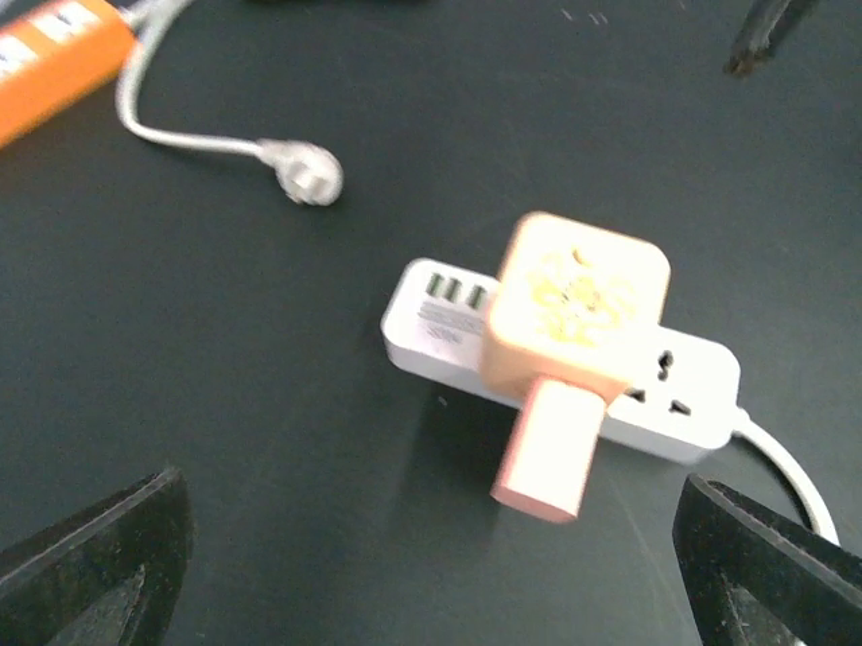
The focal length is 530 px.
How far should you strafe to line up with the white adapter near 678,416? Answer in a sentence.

The sideways correction needed to align the end effector with the white adapter near 678,416 is 103 millimeters right.

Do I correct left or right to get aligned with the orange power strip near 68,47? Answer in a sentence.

With the gripper as reference, the orange power strip near 68,47 sits to the left.

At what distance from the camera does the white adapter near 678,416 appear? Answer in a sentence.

The distance from the camera to the white adapter near 678,416 is 226 millimeters.

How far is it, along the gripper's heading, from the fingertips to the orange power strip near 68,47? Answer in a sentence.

The along-axis distance from the fingertips to the orange power strip near 68,47 works out to 330 millimeters.

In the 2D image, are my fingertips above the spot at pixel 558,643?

Yes.

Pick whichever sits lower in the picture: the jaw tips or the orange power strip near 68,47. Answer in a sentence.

The jaw tips are lower in the picture.

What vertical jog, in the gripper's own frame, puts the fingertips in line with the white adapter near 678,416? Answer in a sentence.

The gripper's vertical error to the white adapter near 678,416, expressed in its own frame, is 61 millimeters down.

